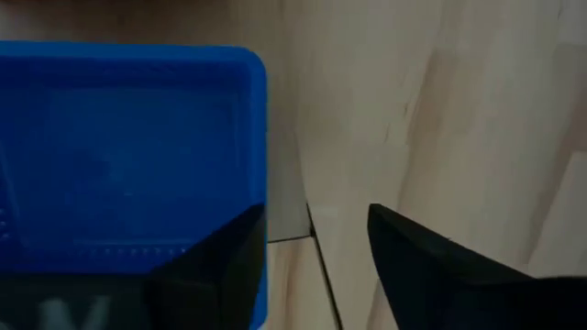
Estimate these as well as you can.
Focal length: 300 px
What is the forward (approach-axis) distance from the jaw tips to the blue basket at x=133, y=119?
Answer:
Approx. 0.060 metres.
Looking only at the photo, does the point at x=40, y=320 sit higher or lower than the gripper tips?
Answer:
Lower.
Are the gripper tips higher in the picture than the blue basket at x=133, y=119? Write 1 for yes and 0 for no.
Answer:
0.
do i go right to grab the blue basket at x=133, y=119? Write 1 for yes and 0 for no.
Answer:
0
